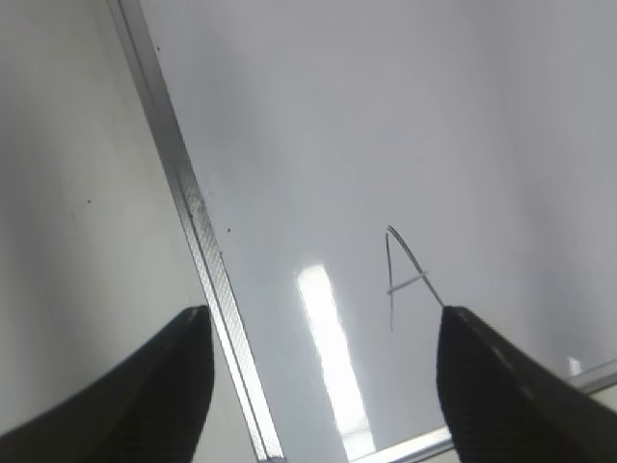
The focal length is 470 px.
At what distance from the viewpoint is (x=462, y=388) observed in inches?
3.96

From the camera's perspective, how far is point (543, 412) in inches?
2.87

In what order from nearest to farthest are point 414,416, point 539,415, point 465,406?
1. point 539,415
2. point 465,406
3. point 414,416

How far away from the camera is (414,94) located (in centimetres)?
33.1

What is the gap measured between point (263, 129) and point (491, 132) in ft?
0.540

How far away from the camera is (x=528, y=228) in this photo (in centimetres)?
35.7

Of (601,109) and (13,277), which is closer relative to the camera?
(13,277)

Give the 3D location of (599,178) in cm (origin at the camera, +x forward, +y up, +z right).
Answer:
(36.4, 2.8, 22.1)

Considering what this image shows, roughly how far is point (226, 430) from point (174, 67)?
0.249 metres

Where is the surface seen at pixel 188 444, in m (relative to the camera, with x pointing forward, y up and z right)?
(0.100, -0.048, -0.025)

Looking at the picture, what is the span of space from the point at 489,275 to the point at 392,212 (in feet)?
0.294

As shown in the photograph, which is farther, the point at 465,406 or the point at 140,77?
the point at 140,77

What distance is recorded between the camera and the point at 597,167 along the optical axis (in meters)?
0.363

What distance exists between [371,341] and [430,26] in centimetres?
22.5

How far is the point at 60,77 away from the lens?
0.295 m

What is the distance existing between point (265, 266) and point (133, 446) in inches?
9.90

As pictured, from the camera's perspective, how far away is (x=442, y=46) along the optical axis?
332mm

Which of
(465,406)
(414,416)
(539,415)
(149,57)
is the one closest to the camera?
(539,415)

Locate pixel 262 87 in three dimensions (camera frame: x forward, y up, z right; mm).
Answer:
(312, 85, -30)

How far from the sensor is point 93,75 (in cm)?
29.9

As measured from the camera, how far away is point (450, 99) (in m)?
0.337

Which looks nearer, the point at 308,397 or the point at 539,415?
the point at 539,415

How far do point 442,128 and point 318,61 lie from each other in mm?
100
